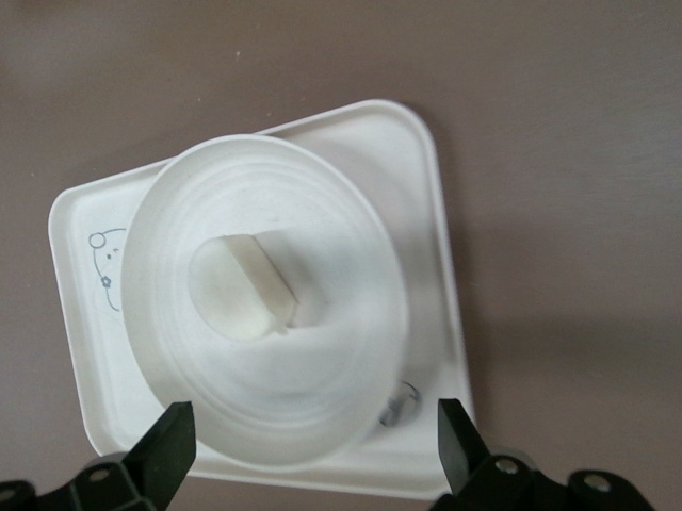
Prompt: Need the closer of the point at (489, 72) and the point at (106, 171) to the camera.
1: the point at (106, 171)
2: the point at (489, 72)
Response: 2

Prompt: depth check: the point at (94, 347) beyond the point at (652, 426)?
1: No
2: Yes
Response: 2

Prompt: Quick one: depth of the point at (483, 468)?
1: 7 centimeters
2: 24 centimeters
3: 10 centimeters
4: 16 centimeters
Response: 3

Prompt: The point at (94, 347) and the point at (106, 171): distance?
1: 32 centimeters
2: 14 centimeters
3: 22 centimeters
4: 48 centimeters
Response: 2

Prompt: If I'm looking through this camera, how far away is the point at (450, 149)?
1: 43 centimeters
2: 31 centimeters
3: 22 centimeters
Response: 3

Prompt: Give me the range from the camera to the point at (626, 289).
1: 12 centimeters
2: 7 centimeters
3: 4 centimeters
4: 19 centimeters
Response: 4

